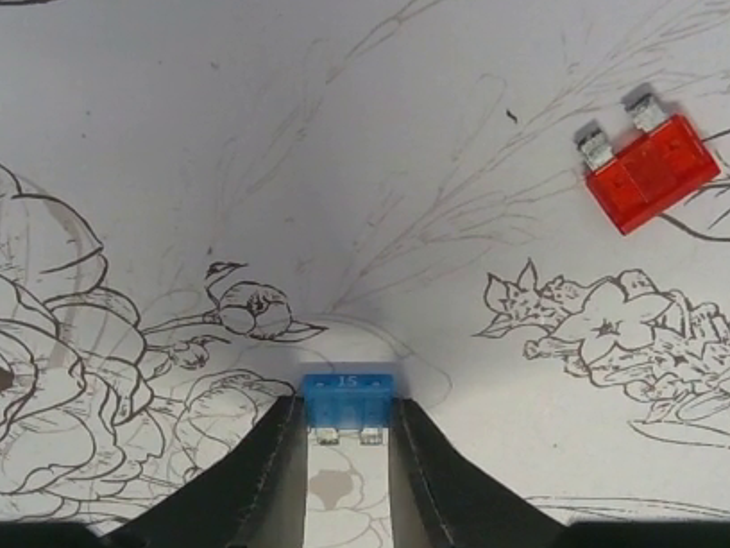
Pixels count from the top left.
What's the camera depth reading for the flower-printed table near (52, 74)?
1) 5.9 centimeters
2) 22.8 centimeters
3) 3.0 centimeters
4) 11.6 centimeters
4
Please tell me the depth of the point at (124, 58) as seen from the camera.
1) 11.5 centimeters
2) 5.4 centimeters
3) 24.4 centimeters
1
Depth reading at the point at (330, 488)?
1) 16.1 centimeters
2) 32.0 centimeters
1
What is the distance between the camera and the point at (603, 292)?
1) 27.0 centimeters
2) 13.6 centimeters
2
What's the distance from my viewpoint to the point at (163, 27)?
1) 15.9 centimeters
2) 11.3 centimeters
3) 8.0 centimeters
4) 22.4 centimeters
2
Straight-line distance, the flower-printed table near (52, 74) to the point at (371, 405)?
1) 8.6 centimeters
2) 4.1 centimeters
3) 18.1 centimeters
1
